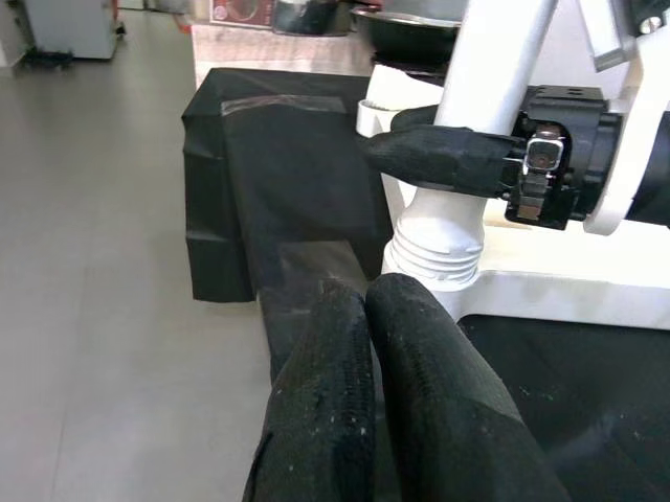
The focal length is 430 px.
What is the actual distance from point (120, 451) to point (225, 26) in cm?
100.7

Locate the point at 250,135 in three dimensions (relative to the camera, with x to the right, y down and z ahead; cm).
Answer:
(-9.8, -12.5, 46.1)

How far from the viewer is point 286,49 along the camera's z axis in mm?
1155

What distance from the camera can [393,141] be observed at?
19.7cm

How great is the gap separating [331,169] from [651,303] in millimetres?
282

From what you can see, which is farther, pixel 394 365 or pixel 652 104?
pixel 652 104

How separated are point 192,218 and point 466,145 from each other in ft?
2.57

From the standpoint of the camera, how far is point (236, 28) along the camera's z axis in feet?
3.55

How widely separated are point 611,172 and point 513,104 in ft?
0.16

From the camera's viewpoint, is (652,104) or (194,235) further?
(194,235)

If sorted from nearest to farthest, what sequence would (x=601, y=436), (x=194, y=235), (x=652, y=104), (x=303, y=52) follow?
(x=652, y=104) < (x=601, y=436) < (x=194, y=235) < (x=303, y=52)

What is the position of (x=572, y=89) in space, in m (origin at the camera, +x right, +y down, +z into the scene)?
(0.097, -0.069, 0.180)

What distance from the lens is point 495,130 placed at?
0.18 meters

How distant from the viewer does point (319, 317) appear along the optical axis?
0.08 meters

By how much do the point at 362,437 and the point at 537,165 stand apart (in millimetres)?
145

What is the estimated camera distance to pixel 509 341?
0.854 feet

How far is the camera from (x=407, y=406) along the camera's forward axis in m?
0.07

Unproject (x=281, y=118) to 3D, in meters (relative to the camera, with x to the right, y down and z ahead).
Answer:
(-0.071, -0.155, 0.500)

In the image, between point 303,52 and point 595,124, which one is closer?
point 595,124

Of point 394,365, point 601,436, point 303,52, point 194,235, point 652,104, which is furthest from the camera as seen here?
point 303,52

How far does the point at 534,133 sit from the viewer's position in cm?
17.2

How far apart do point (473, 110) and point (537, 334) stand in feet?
0.51

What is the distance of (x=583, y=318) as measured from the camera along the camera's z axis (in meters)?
0.28
